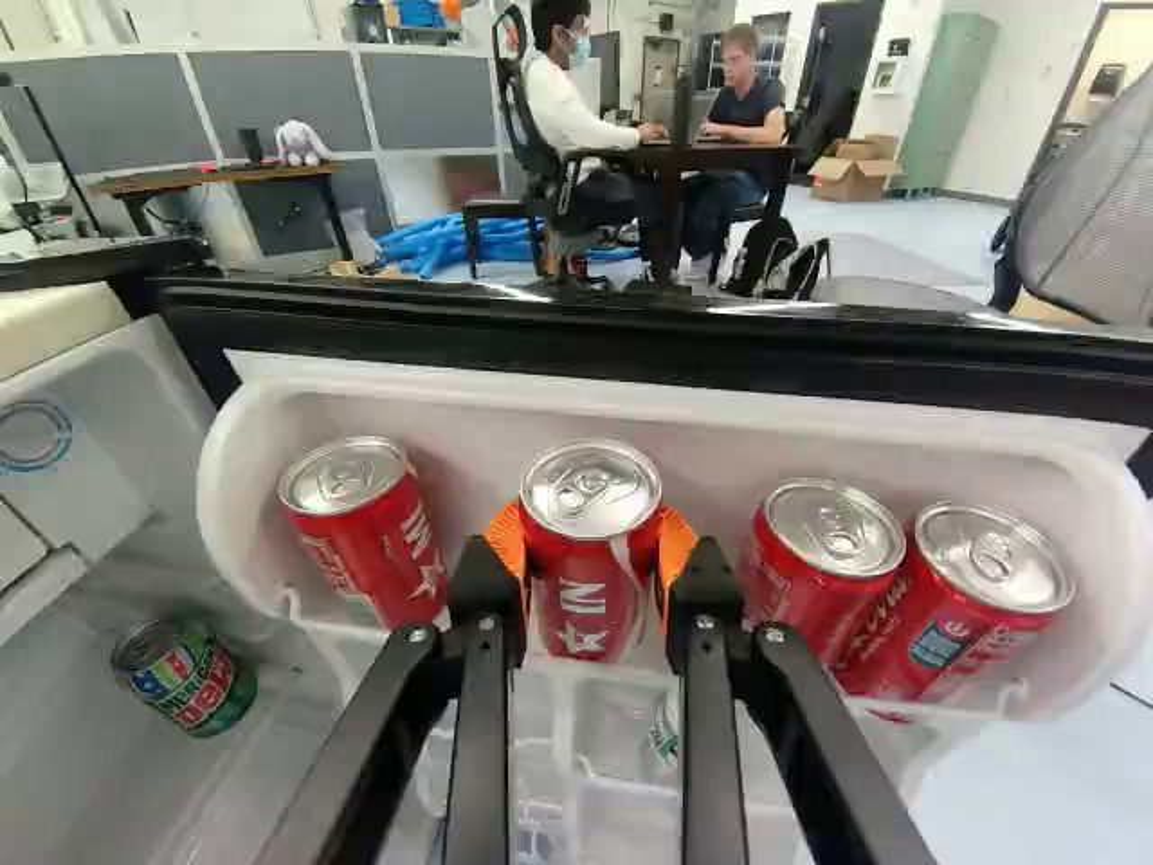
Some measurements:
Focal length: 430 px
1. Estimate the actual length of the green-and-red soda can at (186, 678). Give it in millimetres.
122
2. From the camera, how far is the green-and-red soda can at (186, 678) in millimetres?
347
